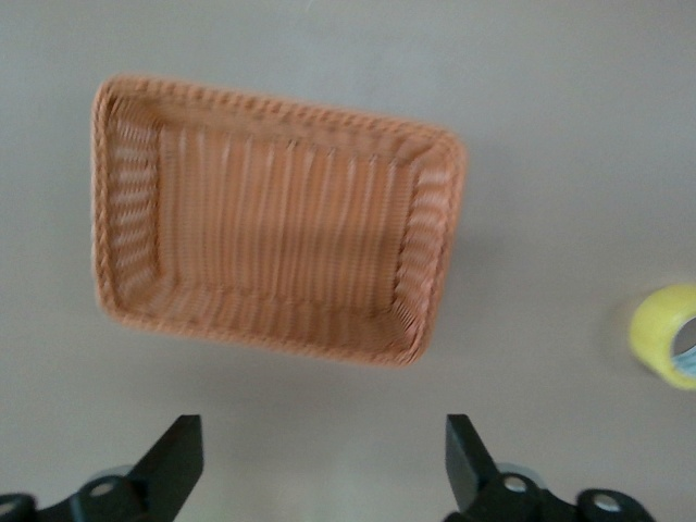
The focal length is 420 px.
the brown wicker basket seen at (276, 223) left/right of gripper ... Left.
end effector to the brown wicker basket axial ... 30 centimeters.
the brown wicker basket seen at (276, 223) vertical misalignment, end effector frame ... 8 centimeters up.
